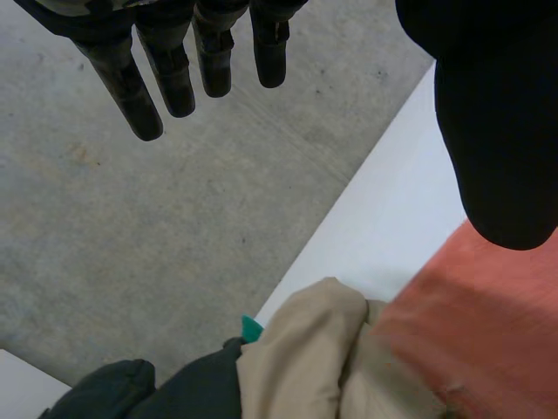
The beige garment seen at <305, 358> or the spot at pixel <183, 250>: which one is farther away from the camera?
the spot at pixel <183, 250>
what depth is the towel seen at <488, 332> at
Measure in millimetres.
approximately 205 mm
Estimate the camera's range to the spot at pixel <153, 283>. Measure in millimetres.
approximately 592 mm
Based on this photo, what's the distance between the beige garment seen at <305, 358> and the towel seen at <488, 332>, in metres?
approximately 0.131 m
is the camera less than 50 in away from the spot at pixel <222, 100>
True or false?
true
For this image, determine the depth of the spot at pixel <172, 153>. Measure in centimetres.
approximately 59.4 cm
